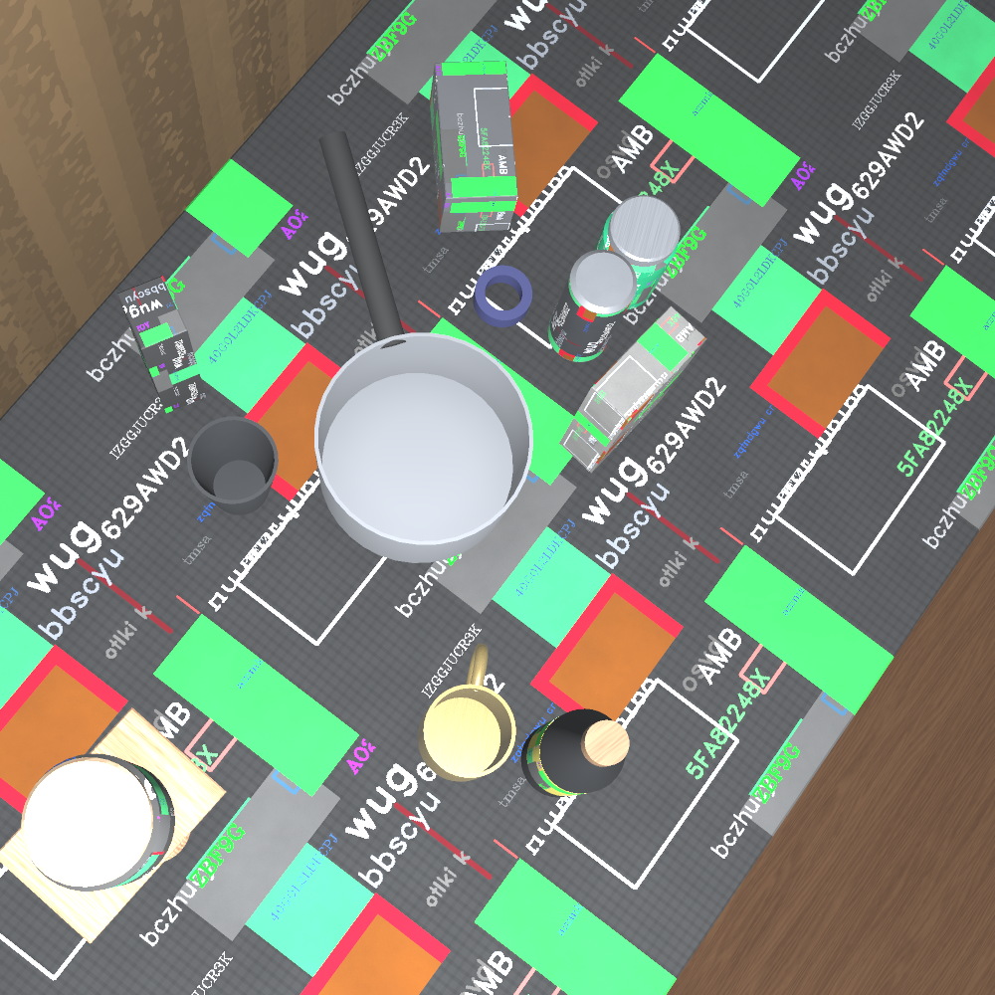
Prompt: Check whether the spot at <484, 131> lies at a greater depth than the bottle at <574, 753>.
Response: Yes.

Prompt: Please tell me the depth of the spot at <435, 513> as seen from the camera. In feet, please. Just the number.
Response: 4.2

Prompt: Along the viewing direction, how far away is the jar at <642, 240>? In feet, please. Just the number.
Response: 4.1

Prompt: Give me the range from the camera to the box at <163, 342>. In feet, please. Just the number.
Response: 3.7

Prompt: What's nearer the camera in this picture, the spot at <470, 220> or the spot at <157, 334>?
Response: spot at <157, 334>

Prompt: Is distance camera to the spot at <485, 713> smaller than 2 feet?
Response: No.

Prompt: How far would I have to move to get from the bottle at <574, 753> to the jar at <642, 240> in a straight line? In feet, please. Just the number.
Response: 1.4

